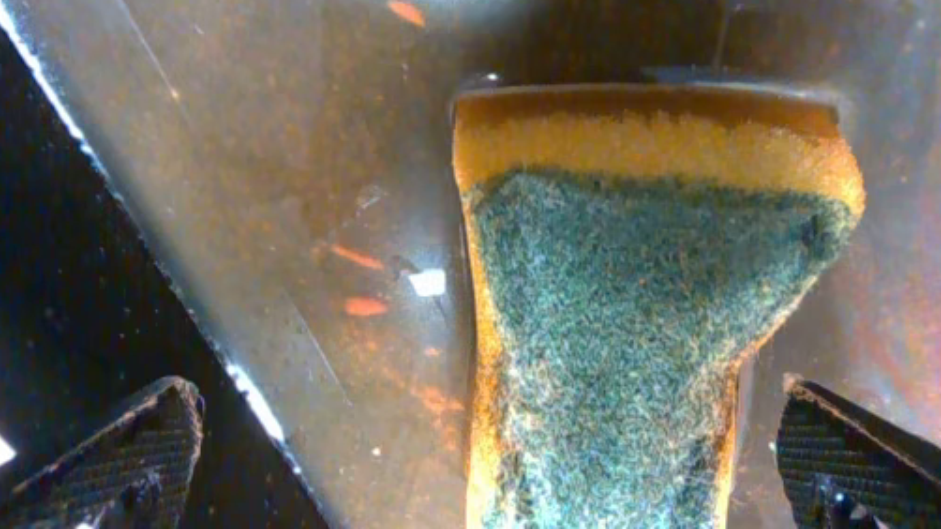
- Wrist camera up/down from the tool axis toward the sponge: up
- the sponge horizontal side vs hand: right
